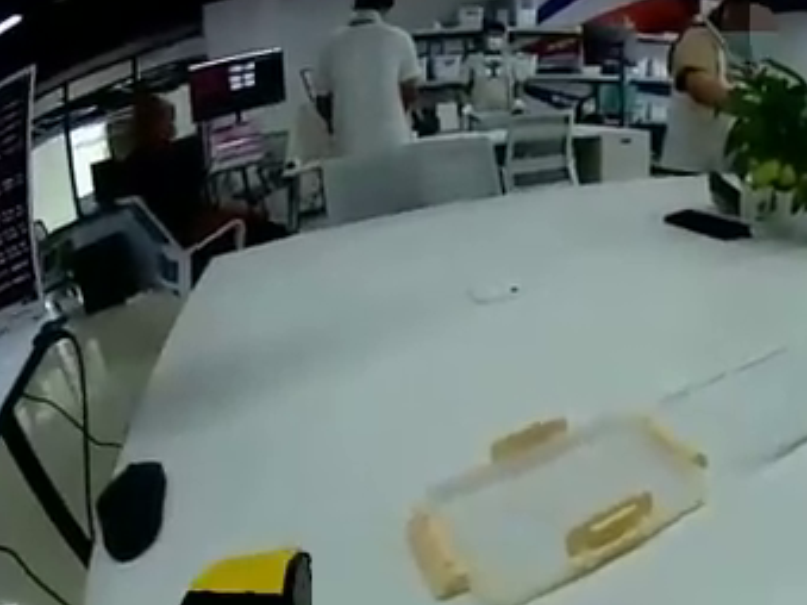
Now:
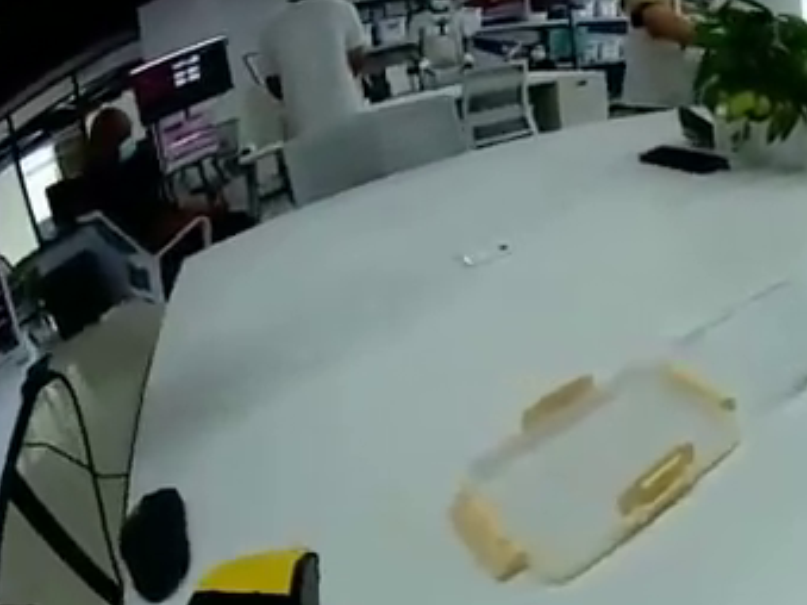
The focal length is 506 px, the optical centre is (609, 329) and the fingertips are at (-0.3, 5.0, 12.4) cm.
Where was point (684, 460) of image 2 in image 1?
[639, 511]
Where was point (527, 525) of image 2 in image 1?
[476, 551]
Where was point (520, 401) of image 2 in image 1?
[493, 434]
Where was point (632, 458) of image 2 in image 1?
[593, 502]
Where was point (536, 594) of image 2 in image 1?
out of view
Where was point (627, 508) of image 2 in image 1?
[574, 549]
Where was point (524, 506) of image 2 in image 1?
[479, 533]
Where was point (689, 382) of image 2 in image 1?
[660, 436]
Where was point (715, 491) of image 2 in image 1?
[677, 543]
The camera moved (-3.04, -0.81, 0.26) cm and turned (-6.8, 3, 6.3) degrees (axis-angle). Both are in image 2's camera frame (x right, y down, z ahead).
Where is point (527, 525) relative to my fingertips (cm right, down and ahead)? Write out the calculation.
In image 1: (476, 551)
Lens distortion: significant, but it mostly cancels in the depth
Without the rotation = (476, 551) rotated by (6.8, -3, -6.3) degrees = (475, 499)
Shift in x = 475 - 527 = -52 px
Pixels from centre = 475 - 609 = -134 px
Depth = (focal length × move right - pixels from centre × move ahead) / shift = (506 × (-3.04) - (-134) × 0.26) / (-52) = (-1538.24 - (-34.84)) / (-52) = -1503.4 / (-52) = 28.9 cm
Right of the camera ≈ -5.0 cm
Down from the camera ≈ 12.0 cm
From the fingertips = (right, down, depth) - fingertips = (-5.0, 12.0, 28.9) - (-0.3, 5.0, 12.4) = (-4.7, 7.0, 16.5) cm
Would closing now pinch that exact spot? no
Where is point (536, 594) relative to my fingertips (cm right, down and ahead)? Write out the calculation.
In image 1: out of view, so can't triangulate
Estimated depth ≈ 24.6 cm
Right of the camera ≈ -3.9 cm
Down from the camera ≈ 14.4 cm
From the fingertips = (right, down, depth) - fingertips = (-3.9, 14.4, 24.6) - (-0.3, 5.0, 12.4) = (-3.6, 9.4, 12.2) cm
Would closing now pinch that exact spot? no
